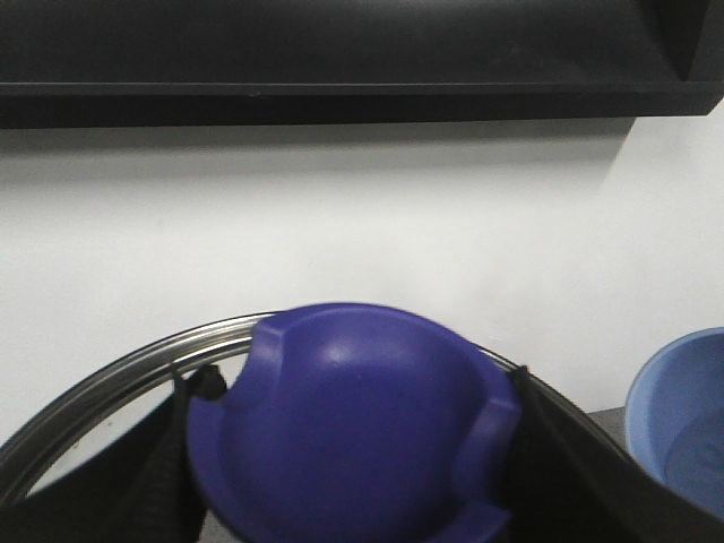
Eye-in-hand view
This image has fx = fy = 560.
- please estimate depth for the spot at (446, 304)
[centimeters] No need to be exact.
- 46 centimeters
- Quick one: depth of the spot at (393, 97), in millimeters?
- 320 millimeters
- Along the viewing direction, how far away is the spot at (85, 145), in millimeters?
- 340 millimeters
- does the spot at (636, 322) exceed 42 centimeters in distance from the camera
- yes
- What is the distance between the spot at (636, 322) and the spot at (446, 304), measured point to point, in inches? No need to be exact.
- 8 inches
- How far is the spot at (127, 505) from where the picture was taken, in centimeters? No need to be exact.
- 8 centimeters
